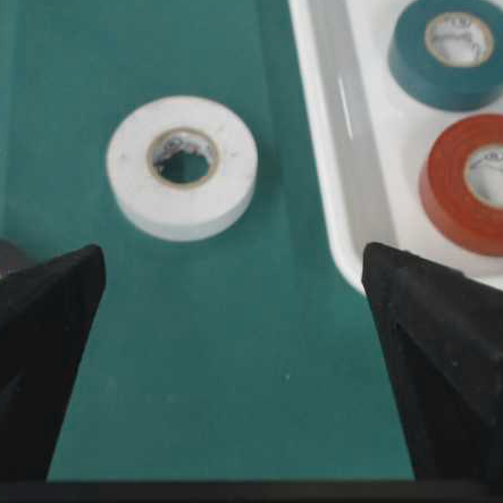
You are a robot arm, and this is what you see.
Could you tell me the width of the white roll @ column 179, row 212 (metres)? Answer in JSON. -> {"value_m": 0.074}
